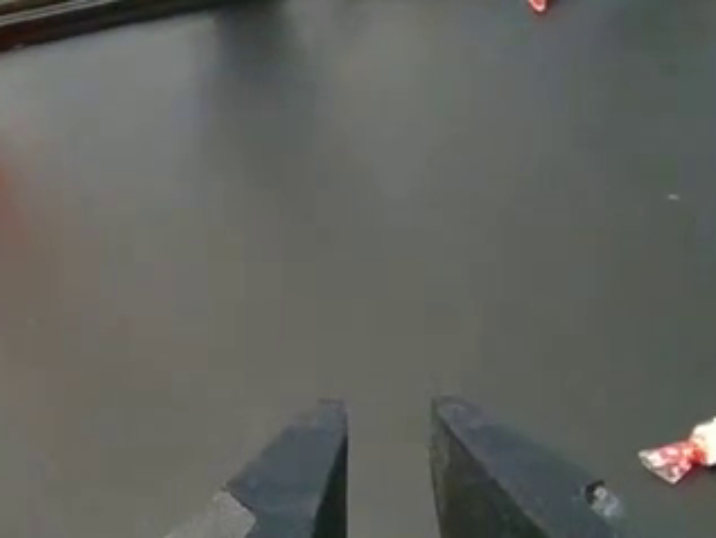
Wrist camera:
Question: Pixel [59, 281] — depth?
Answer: approximately 35.1 centimeters

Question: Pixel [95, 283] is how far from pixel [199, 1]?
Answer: approximately 33.8 centimeters

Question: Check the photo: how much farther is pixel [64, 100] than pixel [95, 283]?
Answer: approximately 15.6 centimeters

